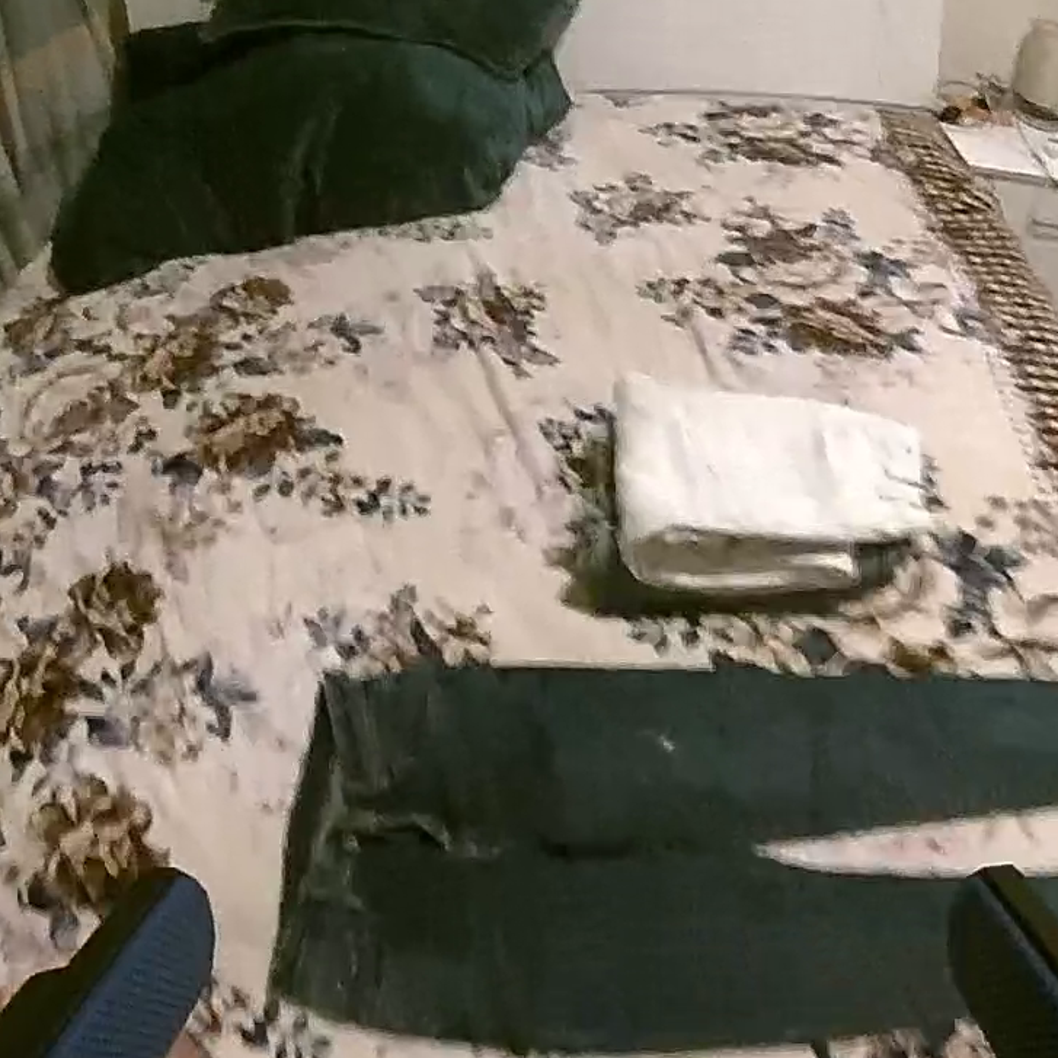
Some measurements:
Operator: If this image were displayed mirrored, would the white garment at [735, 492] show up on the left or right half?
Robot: Left.
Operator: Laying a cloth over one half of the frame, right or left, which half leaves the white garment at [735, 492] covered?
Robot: Right.
